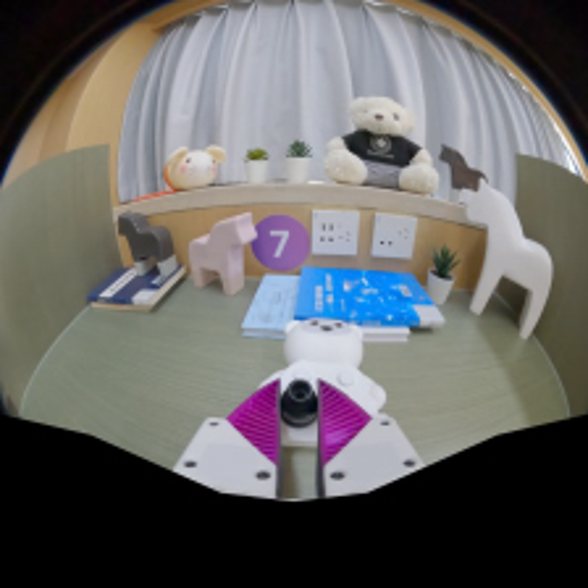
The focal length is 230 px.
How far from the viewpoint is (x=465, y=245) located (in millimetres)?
390

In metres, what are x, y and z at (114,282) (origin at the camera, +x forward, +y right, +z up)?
(0.417, -0.428, 0.026)

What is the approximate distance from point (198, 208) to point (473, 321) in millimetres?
596

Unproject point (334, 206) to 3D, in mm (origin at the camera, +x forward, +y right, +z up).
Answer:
(396, 74, 160)

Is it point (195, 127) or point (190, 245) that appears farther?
point (195, 127)

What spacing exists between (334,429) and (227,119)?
0.85 m

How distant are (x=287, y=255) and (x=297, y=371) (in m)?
0.28

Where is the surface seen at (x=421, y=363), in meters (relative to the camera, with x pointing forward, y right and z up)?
(0.266, 0.171, -0.095)

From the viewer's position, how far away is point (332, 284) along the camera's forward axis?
0.40 m

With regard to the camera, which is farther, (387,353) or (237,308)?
(237,308)

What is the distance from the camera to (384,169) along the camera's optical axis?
40.8 centimetres

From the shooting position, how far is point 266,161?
1.597 feet

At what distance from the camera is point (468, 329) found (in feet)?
1.04

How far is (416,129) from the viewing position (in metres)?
0.54

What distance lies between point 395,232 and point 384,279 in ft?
0.31

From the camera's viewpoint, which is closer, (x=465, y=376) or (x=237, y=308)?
(x=465, y=376)

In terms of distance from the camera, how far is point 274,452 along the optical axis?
2.95 inches

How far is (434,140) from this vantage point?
639mm

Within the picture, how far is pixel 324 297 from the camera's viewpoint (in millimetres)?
360

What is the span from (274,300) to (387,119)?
0.43m

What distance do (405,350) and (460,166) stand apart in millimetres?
458

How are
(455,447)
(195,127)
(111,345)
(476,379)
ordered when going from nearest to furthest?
(455,447)
(476,379)
(111,345)
(195,127)

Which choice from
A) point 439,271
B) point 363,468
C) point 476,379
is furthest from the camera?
point 439,271
